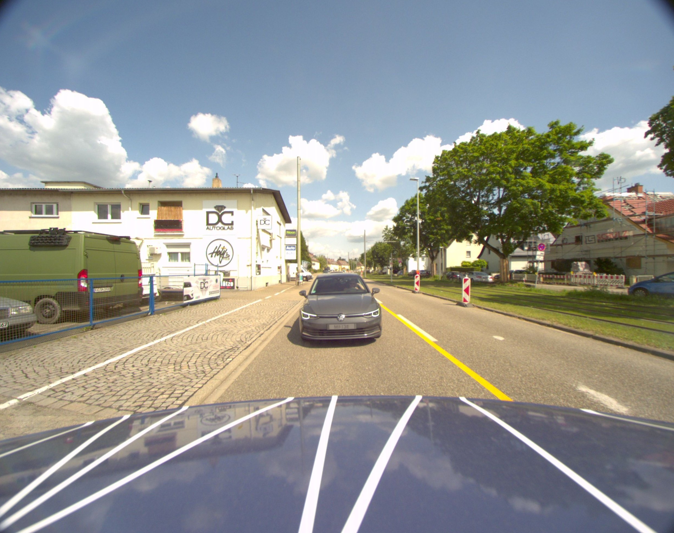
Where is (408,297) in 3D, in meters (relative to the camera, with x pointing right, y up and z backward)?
(4.12, -1.81, -14.37)

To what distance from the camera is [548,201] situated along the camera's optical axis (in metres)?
21.8

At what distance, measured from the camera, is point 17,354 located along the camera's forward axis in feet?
15.6

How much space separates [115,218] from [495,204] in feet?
122

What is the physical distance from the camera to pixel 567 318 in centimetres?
829

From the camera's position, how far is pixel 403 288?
2074 cm

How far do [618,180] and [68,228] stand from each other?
160 feet

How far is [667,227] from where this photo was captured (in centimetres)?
2197

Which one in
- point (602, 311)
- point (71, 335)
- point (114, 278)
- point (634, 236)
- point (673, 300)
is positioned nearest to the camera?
point (71, 335)

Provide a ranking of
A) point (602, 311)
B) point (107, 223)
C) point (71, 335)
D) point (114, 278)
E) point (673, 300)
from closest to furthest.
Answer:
point (71, 335) → point (114, 278) → point (602, 311) → point (673, 300) → point (107, 223)

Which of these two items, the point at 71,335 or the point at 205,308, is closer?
the point at 71,335

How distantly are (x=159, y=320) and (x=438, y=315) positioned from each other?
9308mm

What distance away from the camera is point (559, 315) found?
342 inches

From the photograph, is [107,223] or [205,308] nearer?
[205,308]

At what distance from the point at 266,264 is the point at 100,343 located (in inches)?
610

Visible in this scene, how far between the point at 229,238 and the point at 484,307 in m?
16.2

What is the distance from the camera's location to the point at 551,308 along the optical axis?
10711 mm

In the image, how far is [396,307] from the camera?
34.6 feet

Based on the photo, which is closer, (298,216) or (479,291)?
(479,291)

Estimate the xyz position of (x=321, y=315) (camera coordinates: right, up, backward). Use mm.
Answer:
(-307, -973, -4929)

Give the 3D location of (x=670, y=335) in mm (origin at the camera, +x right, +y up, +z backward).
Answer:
(8456, -1737, -6315)

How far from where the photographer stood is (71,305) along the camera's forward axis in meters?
5.61

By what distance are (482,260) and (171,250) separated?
45705 mm
